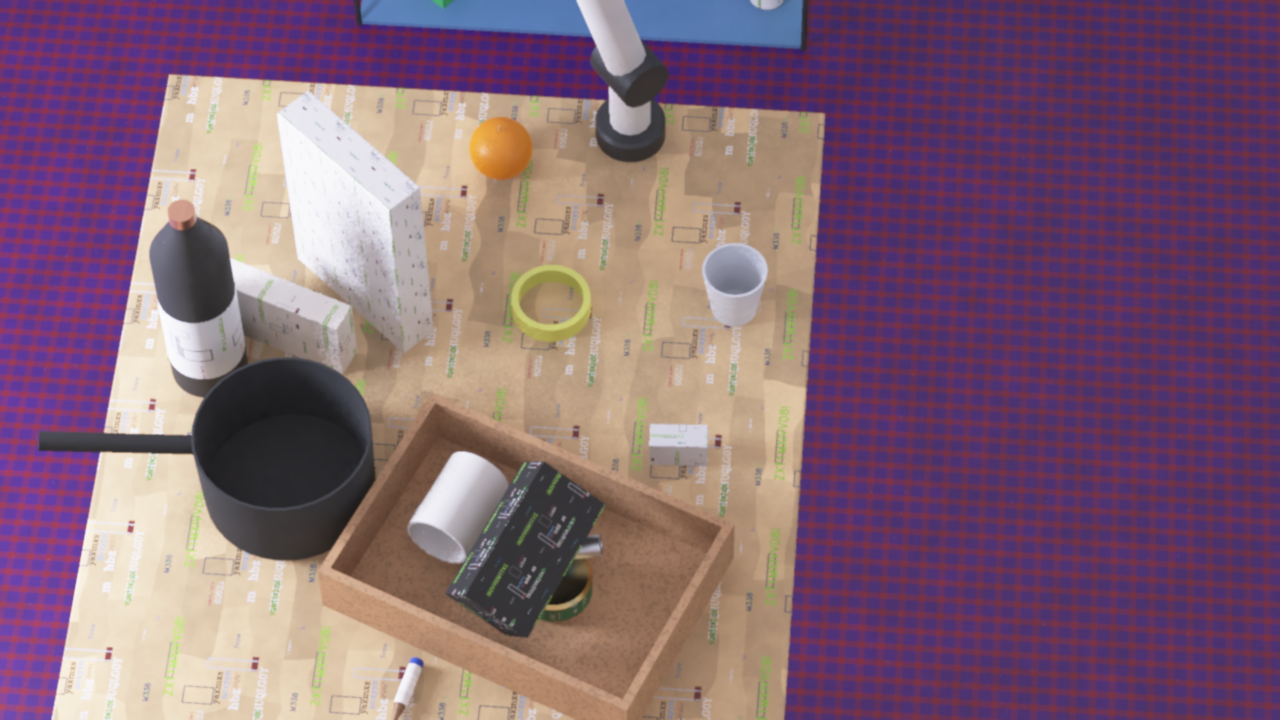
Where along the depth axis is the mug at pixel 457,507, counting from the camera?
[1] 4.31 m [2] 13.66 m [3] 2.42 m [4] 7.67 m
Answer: 1
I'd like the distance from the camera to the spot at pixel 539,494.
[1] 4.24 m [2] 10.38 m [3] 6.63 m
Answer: 1
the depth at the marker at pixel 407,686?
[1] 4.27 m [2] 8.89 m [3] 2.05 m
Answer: 1
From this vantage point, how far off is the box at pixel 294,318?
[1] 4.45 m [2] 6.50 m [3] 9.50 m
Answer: 1
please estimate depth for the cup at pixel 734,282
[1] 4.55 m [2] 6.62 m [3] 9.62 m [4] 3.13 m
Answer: 1
